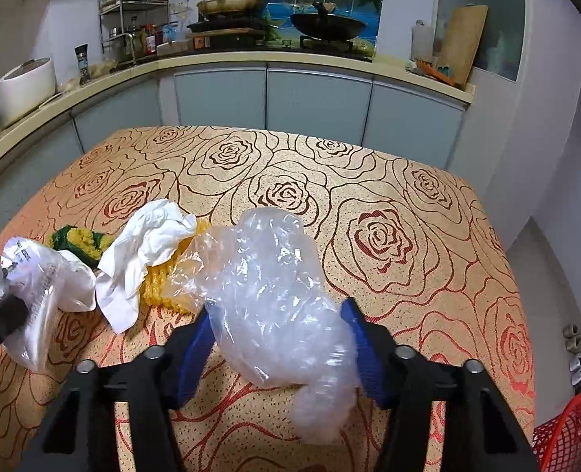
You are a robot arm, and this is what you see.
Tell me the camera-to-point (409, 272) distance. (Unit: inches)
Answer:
7.2
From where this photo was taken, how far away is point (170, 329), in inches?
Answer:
5.4
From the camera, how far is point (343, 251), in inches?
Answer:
7.6
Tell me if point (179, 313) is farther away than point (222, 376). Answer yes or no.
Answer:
Yes
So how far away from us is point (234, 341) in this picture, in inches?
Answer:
3.9
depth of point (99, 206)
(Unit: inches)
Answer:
8.6
